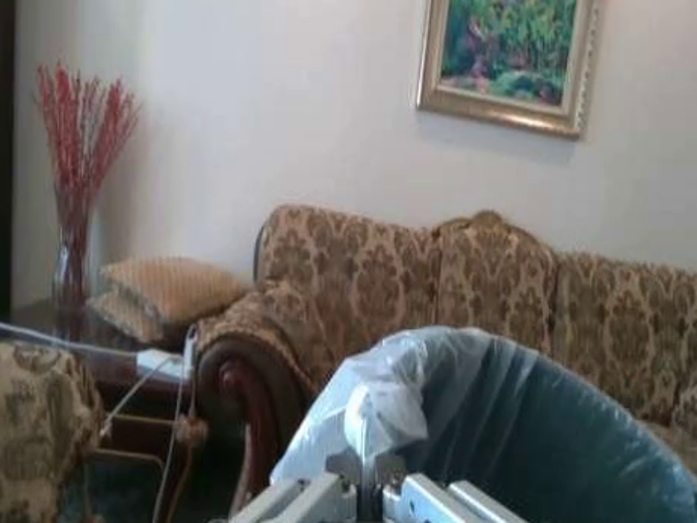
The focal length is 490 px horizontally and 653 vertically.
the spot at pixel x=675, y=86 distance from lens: 2.48 metres.
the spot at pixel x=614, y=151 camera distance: 2.47 metres.
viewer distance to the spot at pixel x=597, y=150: 2.47 metres.
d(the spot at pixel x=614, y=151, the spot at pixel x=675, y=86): 0.38 metres.
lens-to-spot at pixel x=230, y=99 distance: 2.30 metres.
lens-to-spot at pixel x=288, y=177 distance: 2.34 metres.
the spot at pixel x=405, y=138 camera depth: 2.38 metres.
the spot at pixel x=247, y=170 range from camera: 2.32 metres.
